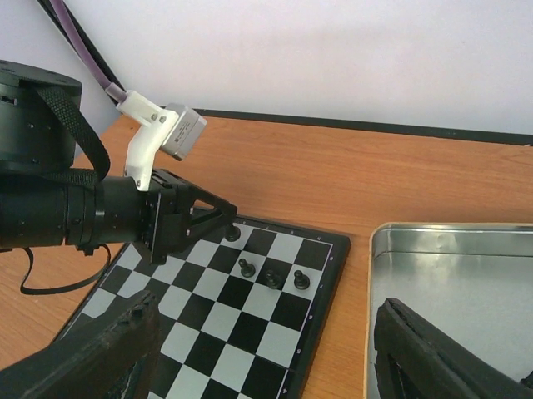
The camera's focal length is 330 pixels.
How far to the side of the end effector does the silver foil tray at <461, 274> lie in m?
0.178 meters right.
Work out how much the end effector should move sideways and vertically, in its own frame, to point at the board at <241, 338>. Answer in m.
0.026 meters left and 0.185 meters down.
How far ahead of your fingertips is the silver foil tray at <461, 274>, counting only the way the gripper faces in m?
0.165 meters.
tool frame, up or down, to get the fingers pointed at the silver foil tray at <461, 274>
Down.
